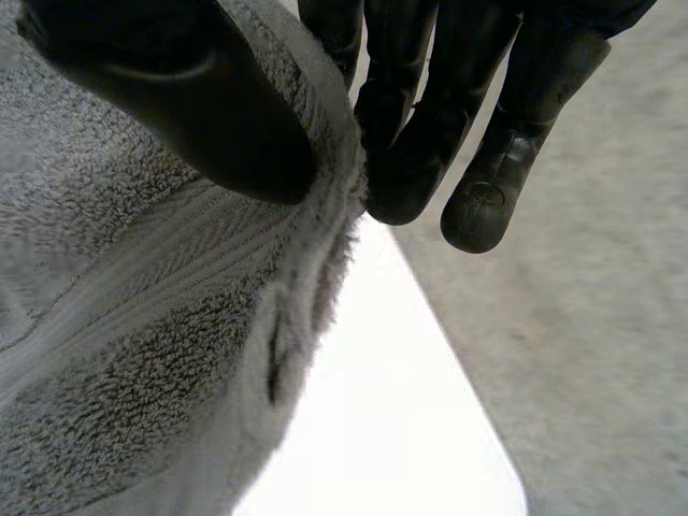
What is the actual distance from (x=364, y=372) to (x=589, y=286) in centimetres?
33.8

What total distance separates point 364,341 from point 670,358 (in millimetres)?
396

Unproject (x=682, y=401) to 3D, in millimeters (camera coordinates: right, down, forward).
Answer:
(441, 190, 542)

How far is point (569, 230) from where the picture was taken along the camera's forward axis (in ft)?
1.934

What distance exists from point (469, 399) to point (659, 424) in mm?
247

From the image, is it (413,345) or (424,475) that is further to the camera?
(413,345)

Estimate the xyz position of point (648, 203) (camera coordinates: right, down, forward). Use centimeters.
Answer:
(39.3, -6.5, 53.4)

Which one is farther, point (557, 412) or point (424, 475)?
point (557, 412)

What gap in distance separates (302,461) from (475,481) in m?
0.316

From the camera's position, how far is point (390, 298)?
0.647m

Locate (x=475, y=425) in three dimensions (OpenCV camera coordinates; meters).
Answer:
(0.208, 0.263, 0.648)

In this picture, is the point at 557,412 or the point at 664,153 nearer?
the point at 664,153

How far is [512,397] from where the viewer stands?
26.15 inches

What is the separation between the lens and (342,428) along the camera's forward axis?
44.4 centimetres

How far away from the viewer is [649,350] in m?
0.554

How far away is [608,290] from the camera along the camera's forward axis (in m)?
0.571

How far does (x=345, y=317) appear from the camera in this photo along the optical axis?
544 millimetres

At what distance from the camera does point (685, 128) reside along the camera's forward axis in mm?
503

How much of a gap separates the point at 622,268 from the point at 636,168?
13.1 cm

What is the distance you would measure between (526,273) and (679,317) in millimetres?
189

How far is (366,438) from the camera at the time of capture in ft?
1.518
